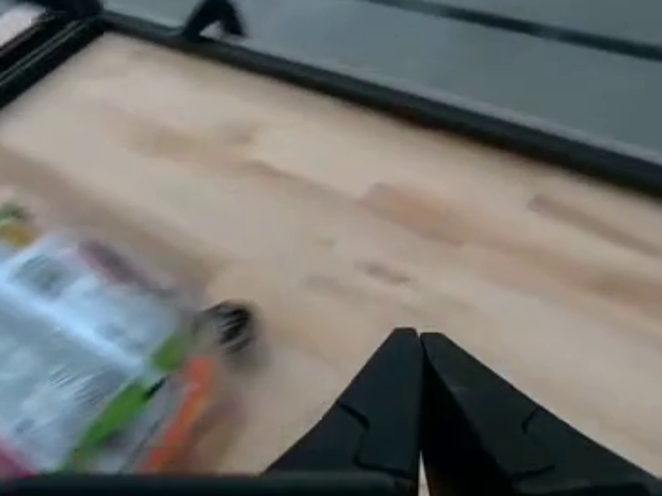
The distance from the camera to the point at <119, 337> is 11.2in.
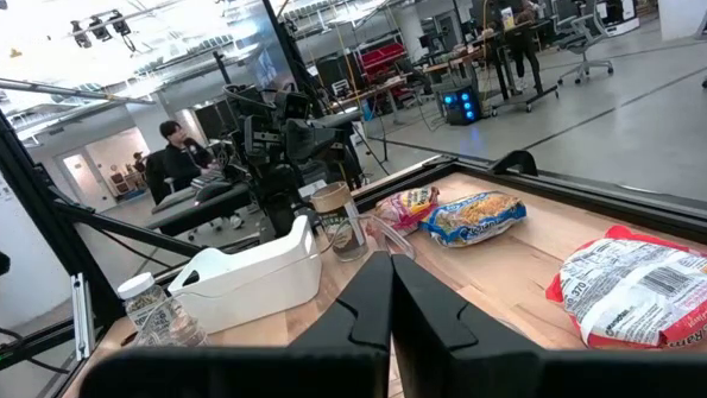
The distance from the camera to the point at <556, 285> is 12.8in.
